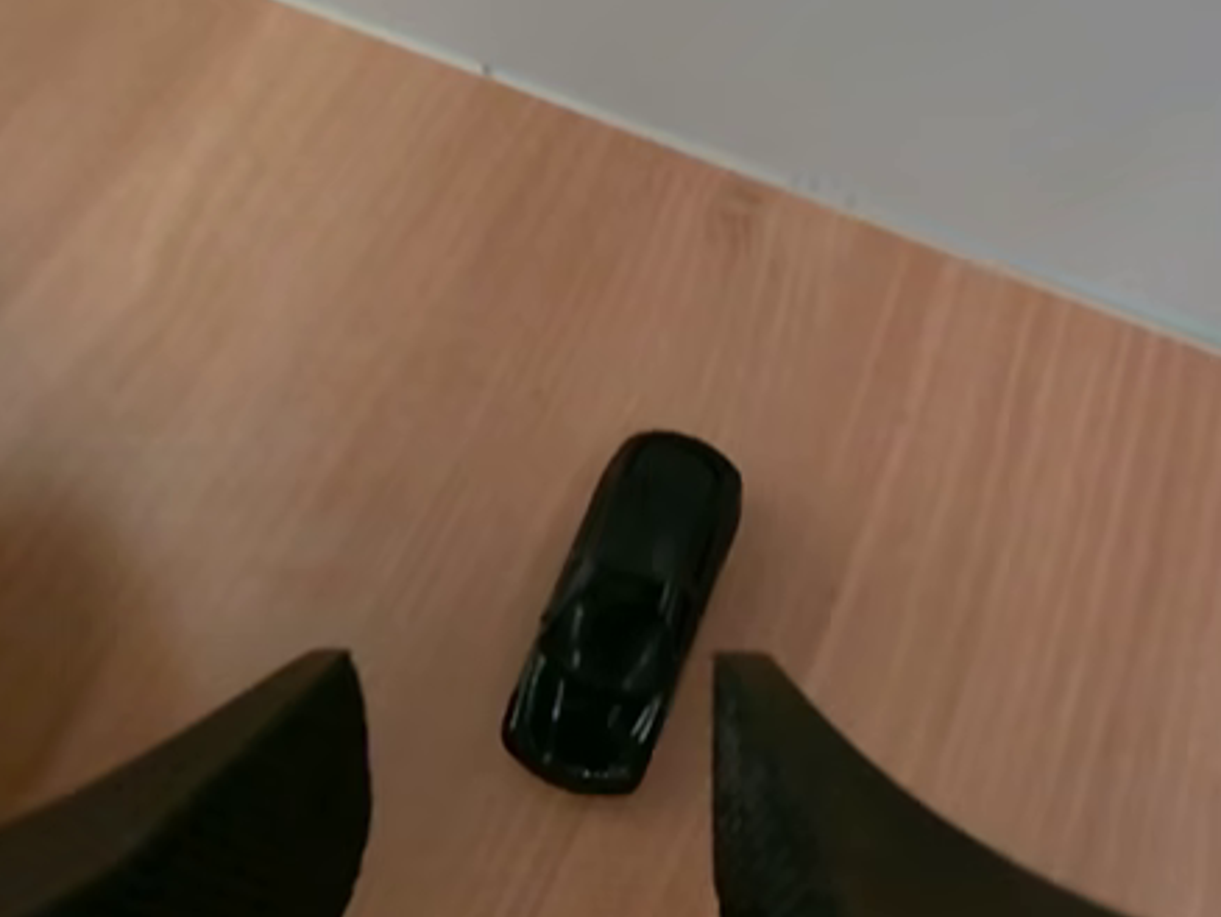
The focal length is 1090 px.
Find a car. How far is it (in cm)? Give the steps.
Pixel: (631, 592)
Opposite edges: (558, 784), (694, 439)
Size in pixels = √((694 − 558)² + (784 − 439)²) = 371 px
True size ≈ 6.7 cm
Distance from the camera = focal length × true size ÷ size in pixels = 1090 × 6.7 ÷ 371 = 19.7 cm
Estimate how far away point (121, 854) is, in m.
0.070
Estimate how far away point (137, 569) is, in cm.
21.4
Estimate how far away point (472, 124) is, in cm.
26.3
